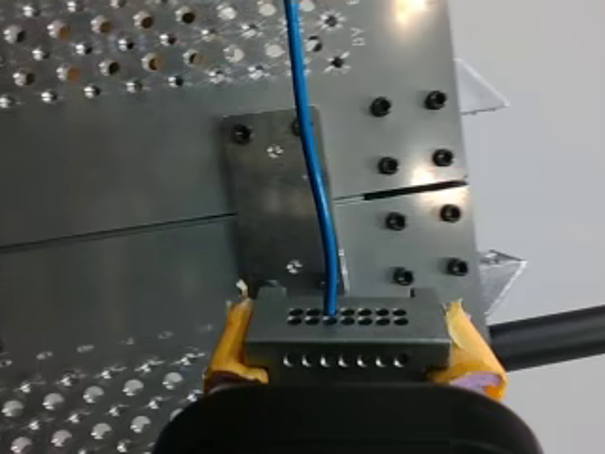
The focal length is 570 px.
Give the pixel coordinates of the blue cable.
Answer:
(312,161)

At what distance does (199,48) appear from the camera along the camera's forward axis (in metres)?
0.287

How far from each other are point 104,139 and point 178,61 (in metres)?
0.052

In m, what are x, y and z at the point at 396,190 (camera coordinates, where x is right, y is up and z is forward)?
(0.050, 0.020, 0.300)

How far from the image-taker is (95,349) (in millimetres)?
295

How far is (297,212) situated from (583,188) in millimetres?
181

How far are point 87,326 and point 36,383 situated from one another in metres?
0.038

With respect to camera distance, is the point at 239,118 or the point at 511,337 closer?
the point at 239,118

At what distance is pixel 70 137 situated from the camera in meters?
0.286

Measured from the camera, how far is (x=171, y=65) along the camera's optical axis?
0.287m

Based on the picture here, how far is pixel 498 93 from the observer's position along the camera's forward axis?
0.318 metres

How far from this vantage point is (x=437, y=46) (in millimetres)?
294

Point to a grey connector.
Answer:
[348, 328]

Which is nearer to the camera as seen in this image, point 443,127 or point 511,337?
point 443,127

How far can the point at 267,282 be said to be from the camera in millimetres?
293

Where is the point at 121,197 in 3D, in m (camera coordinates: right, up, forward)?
(-0.089, 0.014, 0.290)

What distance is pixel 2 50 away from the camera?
0.924 feet

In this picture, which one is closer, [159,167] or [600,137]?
[159,167]

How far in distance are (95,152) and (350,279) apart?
0.467 feet
